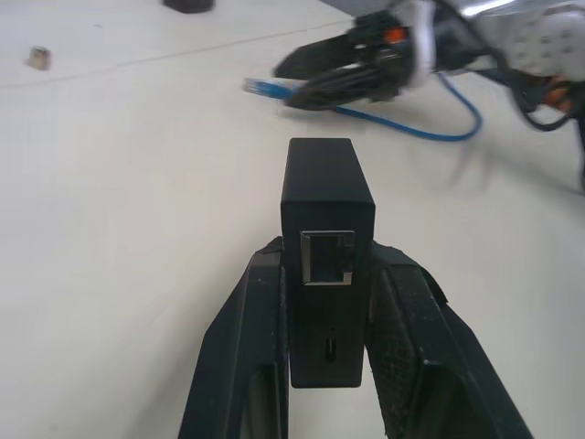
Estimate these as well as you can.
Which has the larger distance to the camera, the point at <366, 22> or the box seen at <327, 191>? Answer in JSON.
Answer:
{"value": "point at <366, 22>"}
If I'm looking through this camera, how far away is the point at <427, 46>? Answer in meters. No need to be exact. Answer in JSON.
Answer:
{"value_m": 0.25}
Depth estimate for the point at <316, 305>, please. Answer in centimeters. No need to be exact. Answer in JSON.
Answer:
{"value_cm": 8}
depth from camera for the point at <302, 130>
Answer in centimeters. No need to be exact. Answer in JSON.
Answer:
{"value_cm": 29}
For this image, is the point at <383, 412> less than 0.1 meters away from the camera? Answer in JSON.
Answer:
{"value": true}
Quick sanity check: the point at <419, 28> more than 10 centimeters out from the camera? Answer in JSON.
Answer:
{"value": true}
